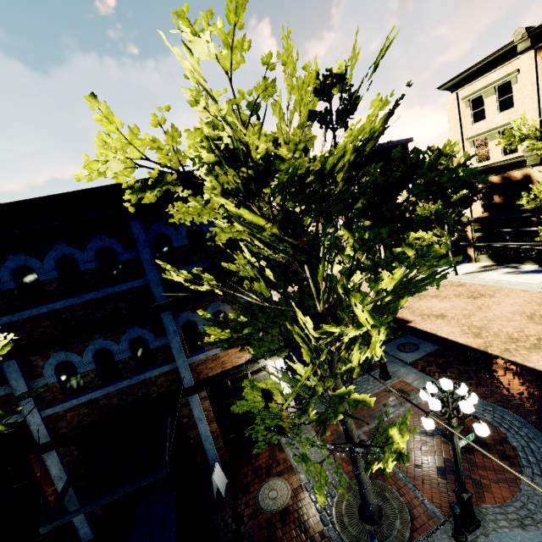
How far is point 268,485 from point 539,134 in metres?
20.1

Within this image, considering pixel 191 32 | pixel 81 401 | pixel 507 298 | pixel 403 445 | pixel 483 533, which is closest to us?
pixel 191 32

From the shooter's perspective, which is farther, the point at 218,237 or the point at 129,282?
the point at 129,282

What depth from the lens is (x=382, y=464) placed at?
4465 millimetres

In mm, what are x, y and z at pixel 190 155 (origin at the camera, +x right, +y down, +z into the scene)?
(-1176, -1681, 3941)

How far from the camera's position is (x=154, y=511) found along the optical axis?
8.41 meters

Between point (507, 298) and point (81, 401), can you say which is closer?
point (81, 401)

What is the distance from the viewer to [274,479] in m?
8.43

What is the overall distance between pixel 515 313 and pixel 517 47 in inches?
659

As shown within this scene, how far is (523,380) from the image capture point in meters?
10.0

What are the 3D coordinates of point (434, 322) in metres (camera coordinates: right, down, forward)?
(9.57, 2.99, 15.83)

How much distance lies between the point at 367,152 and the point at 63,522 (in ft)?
30.2

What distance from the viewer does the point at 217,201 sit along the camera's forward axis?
421 cm

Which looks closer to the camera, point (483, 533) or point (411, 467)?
point (483, 533)

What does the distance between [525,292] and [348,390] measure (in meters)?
19.7

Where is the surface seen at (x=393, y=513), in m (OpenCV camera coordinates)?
(3.06, 6.06, 6.77)

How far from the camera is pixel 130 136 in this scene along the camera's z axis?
3186 mm

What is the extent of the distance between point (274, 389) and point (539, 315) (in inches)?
606

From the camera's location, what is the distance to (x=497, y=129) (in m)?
19.5

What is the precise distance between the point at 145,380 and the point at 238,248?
205 inches

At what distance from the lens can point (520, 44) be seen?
16.9 m

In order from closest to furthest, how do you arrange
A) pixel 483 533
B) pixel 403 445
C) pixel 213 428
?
pixel 403 445 → pixel 483 533 → pixel 213 428

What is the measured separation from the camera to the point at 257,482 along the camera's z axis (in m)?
8.55
